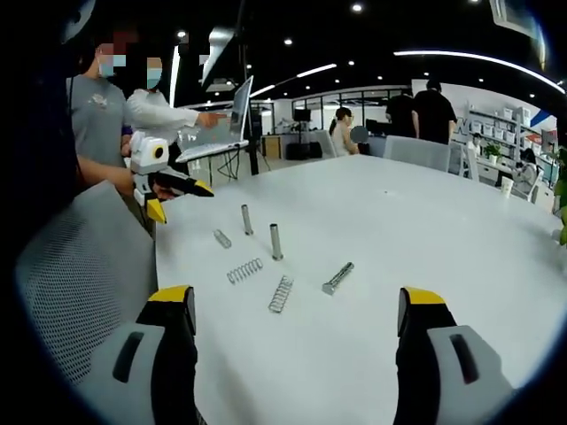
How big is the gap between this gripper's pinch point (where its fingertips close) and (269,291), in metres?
0.106

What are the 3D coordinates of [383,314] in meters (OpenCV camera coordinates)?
(0.103, 0.118, 0.167)

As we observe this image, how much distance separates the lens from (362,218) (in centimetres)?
37.7

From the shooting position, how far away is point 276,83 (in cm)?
510.9

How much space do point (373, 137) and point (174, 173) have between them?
4.974m

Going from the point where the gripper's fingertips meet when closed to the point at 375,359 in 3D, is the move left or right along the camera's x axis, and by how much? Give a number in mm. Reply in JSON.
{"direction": "right", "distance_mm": 75}

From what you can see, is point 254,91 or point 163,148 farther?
point 254,91

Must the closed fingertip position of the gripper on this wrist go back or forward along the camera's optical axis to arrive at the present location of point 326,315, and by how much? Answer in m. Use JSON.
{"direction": "forward", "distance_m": 0.053}

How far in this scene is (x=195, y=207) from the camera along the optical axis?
1.620 feet

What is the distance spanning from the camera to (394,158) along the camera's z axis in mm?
1055

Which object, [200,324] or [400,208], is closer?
[200,324]

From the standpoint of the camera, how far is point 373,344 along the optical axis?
0.444 feet

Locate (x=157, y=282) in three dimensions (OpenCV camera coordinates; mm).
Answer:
(-231, 127, 244)

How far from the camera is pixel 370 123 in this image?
15.706 feet

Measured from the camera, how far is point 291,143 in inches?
203.63

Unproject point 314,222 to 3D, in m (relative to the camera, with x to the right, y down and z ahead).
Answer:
(0.046, 0.027, 0.376)

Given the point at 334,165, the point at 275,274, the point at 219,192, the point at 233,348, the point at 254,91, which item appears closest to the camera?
the point at 233,348

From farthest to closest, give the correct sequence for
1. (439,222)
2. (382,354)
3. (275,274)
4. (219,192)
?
(219,192), (439,222), (275,274), (382,354)

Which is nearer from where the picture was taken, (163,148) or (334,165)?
(163,148)

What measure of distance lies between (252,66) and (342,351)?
5802mm

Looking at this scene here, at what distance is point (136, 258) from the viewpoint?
0.810 ft

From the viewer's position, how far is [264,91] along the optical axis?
5313 mm

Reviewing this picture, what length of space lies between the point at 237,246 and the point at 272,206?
6.76 inches

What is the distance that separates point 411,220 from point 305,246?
0.248 metres

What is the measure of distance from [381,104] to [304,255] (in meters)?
6.289

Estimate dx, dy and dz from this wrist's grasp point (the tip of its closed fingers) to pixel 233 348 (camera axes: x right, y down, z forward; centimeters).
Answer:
(-6.2, 7.8, 1.8)

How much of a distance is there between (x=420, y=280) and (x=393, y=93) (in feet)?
20.988
